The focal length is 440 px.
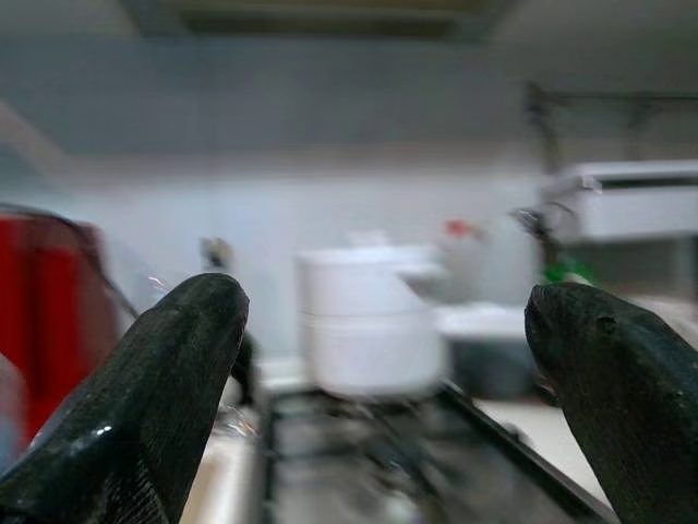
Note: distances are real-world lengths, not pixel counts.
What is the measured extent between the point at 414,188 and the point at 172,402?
0.749 m

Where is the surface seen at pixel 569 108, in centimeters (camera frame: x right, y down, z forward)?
(41.7, -27.9, 82.3)

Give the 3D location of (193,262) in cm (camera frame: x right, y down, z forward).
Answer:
(-25.5, 0.9, 73.1)

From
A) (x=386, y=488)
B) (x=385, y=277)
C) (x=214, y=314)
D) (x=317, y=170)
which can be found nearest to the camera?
(x=214, y=314)

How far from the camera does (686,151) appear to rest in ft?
2.806

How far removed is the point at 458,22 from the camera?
77.7 centimetres

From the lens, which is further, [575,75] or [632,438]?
[575,75]

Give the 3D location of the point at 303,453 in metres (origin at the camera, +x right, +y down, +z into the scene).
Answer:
(-0.042, 0.188, 0.422)

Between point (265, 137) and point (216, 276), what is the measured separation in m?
0.716

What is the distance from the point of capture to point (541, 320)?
0.313 feet

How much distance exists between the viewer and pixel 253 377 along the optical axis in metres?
0.593

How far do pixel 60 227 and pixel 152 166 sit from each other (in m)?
0.214

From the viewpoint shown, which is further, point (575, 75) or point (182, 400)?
point (575, 75)

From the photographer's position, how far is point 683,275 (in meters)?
0.820

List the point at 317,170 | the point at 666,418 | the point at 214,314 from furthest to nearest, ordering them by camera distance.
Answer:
the point at 317,170 > the point at 214,314 > the point at 666,418

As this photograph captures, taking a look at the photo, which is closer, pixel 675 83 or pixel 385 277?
pixel 385 277

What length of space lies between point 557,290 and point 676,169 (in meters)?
0.801

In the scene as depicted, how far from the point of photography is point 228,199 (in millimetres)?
755

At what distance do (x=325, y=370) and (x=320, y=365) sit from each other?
0.011 m

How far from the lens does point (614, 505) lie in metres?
0.073

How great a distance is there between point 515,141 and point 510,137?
1.1 centimetres

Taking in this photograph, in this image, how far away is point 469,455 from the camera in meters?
0.393

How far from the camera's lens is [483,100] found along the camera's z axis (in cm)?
80.4
